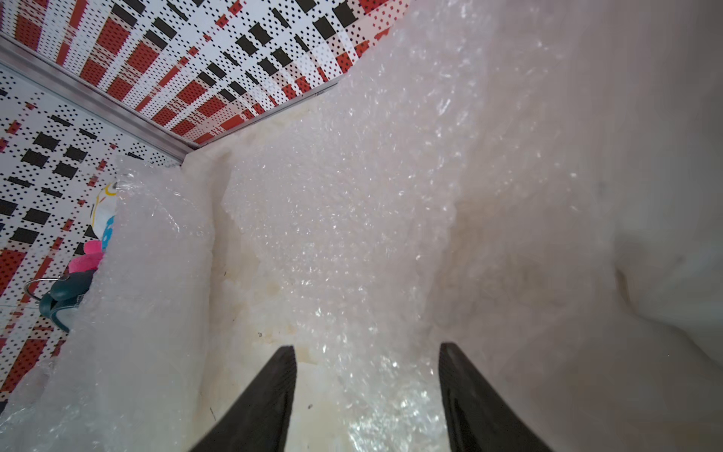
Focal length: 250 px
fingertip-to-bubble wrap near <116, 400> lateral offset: left by 0.178 m
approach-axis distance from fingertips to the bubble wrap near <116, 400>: 0.045 m
